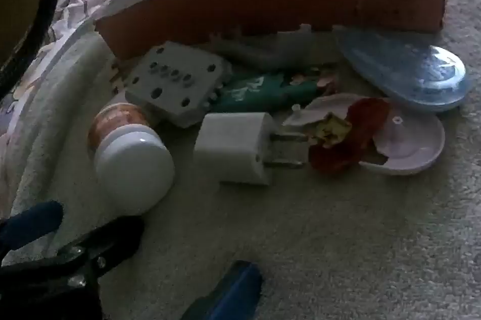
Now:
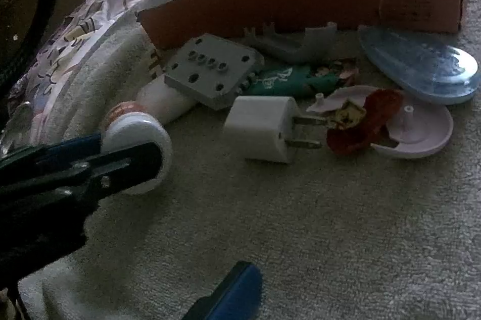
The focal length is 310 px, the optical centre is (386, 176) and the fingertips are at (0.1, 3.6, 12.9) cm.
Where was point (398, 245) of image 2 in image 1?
[396, 270]
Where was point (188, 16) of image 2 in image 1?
[149, 22]
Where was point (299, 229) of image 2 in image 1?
[287, 259]
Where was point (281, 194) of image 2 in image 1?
[263, 220]
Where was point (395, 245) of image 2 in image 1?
[393, 271]
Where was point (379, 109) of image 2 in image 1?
[364, 121]
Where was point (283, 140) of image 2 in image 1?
[261, 162]
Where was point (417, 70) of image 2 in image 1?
[402, 75]
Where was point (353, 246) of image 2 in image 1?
[347, 274]
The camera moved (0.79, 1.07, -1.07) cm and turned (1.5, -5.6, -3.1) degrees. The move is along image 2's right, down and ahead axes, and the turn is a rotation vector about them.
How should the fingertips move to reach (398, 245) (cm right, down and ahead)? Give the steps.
In image 1: (396, 270)
Lens distortion: small
With the camera's turn undone = (396, 270) rotated by (-1.5, 5.6, 3.1) degrees = (421, 281)
Shift in y = 281 − 245 = 36 px
Pixels from centre = 281 − 176 = 105 px
Depth = (focal length × move down − pixels from centre × move ahead) ÷ shift = (310 × 1.07 − 105 × (-1.07)) ÷ 36 = (331.7 − (-112.35)) ÷ 36 = 444.05 ÷ 36 = 12.3 cm
Right of the camera = (x − centre x) × depth ÷ focal length = (398 − 386) × 12.3 ÷ 310 = 0.5 cm
Down from the camera = (y − centre y) × depth ÷ focal length = (245 − 176) × 12.3 ÷ 310 = 2.7 cm
Offset = (right, down, depth) − fingertips = (0.5, 2.7, 12.3) − (0.1, 3.6, 12.9) = (0.4, -0.9, -0.6) cm
Between the fingers? yes
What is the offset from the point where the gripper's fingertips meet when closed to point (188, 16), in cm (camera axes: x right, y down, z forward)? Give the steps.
In image 1: (149, 22)
Lens distortion: too large to triangulate
Depth ≈ 18.1 cm
Right of the camera ≈ -15.5 cm
Down from the camera ≈ -12.5 cm
Offset = (right, down, depth) − fingertips = (-15.5, -12.5, 18.1) − (0.1, 3.6, 12.9) = (-15.6, -16.1, 5.2) cm
Between the fingers? no
